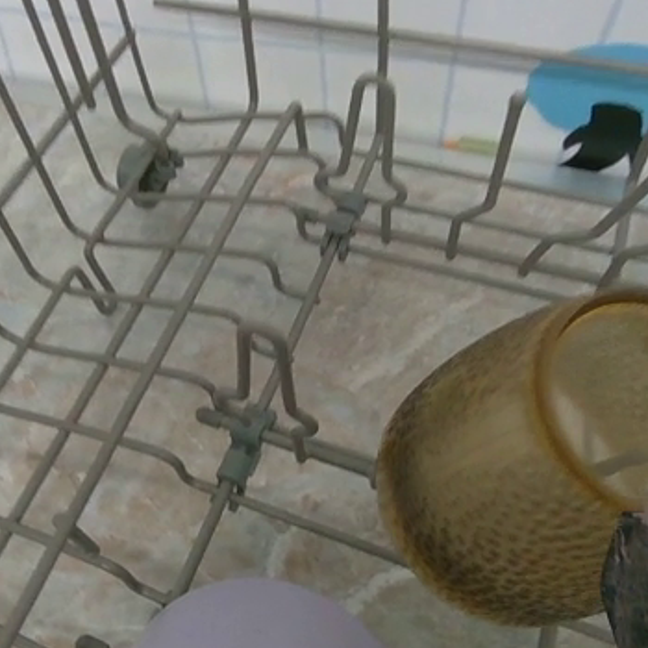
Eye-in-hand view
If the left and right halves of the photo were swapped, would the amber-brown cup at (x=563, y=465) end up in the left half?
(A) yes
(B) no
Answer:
(A) yes
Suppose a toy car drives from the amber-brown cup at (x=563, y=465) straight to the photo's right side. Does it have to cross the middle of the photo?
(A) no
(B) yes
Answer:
(A) no
